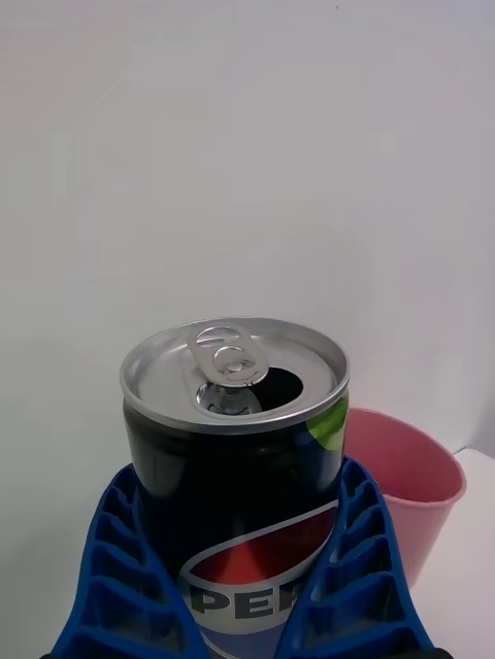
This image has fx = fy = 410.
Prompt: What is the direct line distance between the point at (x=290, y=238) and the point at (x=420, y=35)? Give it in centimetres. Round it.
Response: 23 centimetres.

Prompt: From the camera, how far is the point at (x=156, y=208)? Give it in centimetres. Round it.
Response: 28 centimetres.

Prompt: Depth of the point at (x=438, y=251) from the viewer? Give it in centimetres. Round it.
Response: 52 centimetres.

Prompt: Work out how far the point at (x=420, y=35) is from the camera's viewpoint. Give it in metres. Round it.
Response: 0.38 metres.

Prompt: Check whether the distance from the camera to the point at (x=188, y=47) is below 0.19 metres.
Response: No.

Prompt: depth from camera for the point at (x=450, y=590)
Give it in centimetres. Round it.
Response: 54 centimetres.

